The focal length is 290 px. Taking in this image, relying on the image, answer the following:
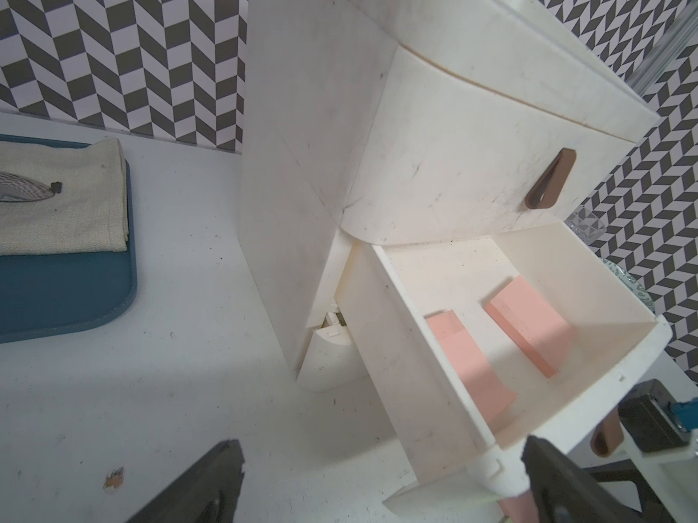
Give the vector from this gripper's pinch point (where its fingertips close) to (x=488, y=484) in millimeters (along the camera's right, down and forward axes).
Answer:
(46, 24, 12)

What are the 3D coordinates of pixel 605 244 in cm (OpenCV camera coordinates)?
(60.7, -3.9, 65.2)

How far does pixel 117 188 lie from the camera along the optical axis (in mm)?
304

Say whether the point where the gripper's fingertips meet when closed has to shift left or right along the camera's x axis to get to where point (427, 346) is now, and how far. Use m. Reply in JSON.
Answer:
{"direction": "right", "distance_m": 0.031}

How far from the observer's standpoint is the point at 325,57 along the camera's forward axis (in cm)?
14.4

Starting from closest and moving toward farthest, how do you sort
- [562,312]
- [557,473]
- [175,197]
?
[557,473], [562,312], [175,197]

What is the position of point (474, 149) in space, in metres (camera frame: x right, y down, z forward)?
(0.061, -0.050, 0.141)

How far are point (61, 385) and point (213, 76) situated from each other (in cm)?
36.2

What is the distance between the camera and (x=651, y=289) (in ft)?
1.88

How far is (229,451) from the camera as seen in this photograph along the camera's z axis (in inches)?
3.30

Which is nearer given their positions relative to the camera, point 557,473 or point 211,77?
point 557,473

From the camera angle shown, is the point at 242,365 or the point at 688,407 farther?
the point at 242,365

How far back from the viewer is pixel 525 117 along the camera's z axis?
141mm

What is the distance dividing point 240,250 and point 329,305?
165 mm

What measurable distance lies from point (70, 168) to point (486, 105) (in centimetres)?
37.6

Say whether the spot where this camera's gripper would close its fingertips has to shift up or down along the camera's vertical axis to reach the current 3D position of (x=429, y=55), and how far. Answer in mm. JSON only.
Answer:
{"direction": "up", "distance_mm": 125}

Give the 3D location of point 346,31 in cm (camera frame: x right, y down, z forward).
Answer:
(0.0, -9.0, 12.9)

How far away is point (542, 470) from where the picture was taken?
0.07 metres

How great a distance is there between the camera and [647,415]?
0.16m

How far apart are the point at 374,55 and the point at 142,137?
39.2 cm

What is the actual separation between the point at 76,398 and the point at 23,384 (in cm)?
3.1

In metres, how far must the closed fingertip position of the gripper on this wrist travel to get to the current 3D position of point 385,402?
0.08

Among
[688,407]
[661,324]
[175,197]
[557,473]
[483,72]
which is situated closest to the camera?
[557,473]

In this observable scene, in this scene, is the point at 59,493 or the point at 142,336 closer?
the point at 59,493

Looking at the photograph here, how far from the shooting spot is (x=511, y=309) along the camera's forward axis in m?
0.27

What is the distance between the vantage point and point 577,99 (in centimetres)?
14.9

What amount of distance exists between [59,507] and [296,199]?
0.691ft
